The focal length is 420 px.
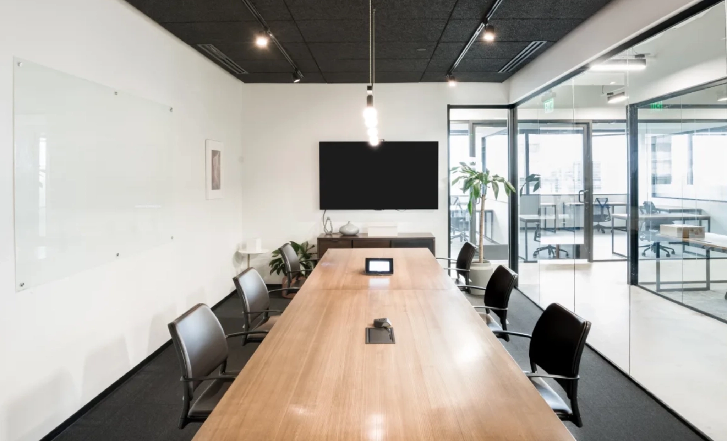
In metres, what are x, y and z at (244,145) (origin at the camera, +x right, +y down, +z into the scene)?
(-1.77, -1.12, 6.18)

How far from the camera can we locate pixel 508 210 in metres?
6.19

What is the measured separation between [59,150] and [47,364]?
1.32 m

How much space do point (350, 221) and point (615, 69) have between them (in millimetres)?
3778

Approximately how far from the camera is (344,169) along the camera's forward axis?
6.12 metres

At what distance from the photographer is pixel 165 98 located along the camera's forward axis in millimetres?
3961

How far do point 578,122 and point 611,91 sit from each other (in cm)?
64

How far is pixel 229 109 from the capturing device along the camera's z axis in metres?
5.67

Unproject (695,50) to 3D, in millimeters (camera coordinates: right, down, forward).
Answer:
(2081, -1067, 2617)

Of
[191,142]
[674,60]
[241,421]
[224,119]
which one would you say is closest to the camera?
[241,421]

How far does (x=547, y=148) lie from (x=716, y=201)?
257 centimetres

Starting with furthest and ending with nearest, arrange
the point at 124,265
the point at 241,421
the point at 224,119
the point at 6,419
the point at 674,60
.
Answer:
the point at 224,119 > the point at 124,265 > the point at 674,60 > the point at 6,419 > the point at 241,421

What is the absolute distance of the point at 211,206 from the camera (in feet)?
16.7

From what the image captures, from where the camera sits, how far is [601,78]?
12.3 feet

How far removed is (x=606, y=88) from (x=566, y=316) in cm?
252

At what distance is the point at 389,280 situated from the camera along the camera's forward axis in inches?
131

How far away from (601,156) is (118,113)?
411cm

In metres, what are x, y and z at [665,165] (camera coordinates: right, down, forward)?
(2.12, -0.38, 2.92)

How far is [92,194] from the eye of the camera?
294 cm

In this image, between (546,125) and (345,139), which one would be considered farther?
(345,139)

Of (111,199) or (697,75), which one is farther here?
(111,199)

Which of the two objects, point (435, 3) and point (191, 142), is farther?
point (191, 142)

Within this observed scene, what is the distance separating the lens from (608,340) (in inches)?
145
